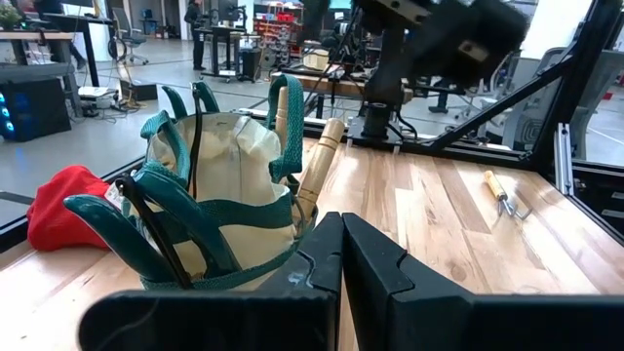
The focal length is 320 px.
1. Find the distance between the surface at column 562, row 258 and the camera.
Roughly 0.419 meters.
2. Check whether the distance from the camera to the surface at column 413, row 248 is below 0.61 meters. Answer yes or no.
yes
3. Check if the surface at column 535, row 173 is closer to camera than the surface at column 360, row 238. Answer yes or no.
no
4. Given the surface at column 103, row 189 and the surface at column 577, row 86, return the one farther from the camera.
Probably the surface at column 577, row 86.
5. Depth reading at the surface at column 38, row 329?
0.253 meters.
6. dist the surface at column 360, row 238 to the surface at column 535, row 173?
It's about 0.798 meters.
